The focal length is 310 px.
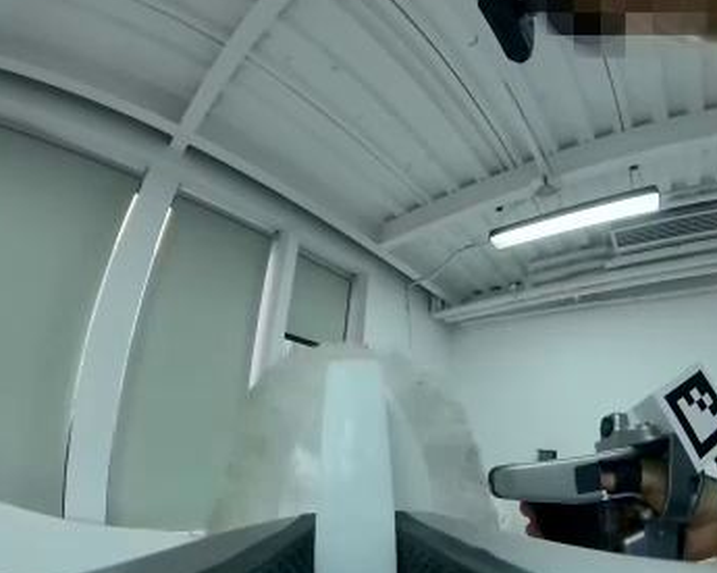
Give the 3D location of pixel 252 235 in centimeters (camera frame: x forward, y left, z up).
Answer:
(221.6, 74.5, 38.0)

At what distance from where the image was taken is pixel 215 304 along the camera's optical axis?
187.3 cm

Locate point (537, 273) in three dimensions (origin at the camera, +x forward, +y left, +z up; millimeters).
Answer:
(2821, -1684, 185)

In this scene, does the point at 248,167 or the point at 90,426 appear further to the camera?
the point at 248,167

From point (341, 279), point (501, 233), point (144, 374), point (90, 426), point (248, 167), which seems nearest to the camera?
point (90, 426)

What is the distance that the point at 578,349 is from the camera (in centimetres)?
261.1

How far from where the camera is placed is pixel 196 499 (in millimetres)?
1403

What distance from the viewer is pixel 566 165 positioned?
1.691 m

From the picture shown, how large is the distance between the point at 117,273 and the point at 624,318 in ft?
12.587

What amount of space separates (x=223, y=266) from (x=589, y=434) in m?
3.254

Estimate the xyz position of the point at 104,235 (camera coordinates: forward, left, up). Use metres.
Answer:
(1.482, 1.373, 0.349)

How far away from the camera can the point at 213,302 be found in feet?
6.140

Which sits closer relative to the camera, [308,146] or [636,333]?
[308,146]

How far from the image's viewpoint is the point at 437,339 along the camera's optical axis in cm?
338.8

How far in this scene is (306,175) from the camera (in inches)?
87.24

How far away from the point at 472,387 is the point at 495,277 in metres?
1.204

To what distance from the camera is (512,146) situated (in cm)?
184.6

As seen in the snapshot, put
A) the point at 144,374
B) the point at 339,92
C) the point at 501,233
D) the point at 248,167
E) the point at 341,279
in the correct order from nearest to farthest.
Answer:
the point at 144,374, the point at 339,92, the point at 248,167, the point at 501,233, the point at 341,279

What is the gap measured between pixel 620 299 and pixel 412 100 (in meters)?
2.489

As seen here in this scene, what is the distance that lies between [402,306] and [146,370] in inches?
88.13

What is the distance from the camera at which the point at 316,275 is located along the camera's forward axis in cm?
257.9

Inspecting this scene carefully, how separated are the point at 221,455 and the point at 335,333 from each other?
1.309 m

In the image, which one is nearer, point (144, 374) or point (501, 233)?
point (144, 374)
